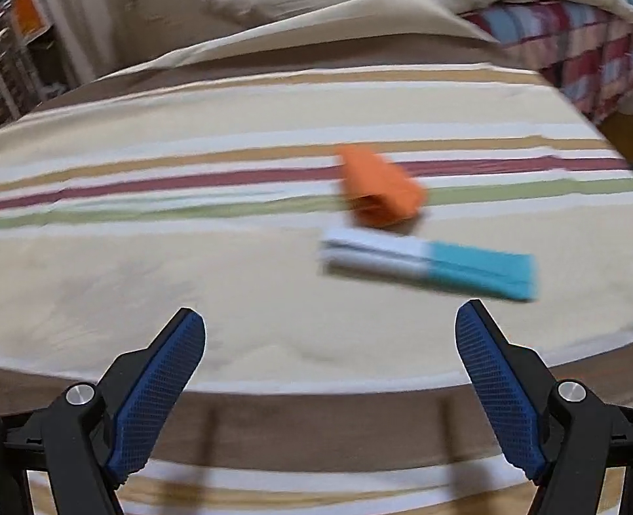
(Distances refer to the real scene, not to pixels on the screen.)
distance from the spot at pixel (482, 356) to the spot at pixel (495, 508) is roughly 6.4 centimetres
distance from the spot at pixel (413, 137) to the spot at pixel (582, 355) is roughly 15.4 centimetres
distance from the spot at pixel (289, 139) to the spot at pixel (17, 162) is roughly 22.6 centimetres
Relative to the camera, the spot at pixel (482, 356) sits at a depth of 9.3 centimetres.
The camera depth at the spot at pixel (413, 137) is 22.6 centimetres.
